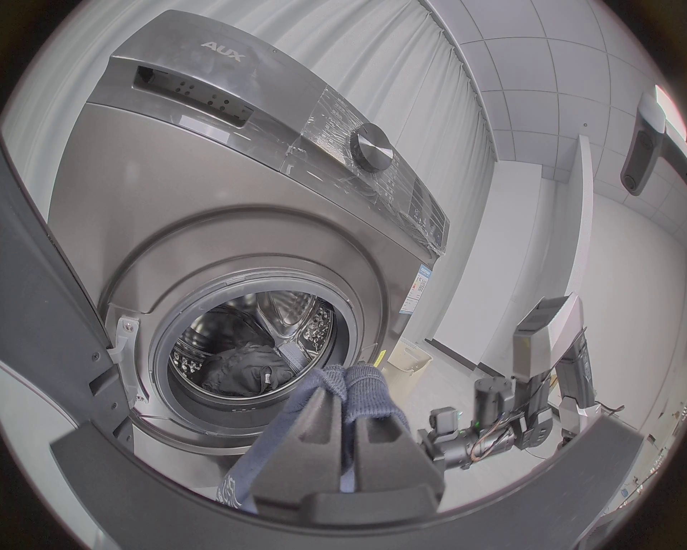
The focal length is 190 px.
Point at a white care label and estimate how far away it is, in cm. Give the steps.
Location: (423, 275)
Edges: (406, 313), (427, 267)
Apparent size = √((427 - 406)² + (313 - 267)²) = 51 px
True size ≈ 10.9 cm
Depth = focal length · true size / apparent size = 190 · 10.9 / 51 = 40.6 cm
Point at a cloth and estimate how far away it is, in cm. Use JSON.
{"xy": [247, 371], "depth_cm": 37.0}
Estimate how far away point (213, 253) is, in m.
0.156
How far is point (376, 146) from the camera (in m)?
0.187
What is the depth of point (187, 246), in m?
0.139
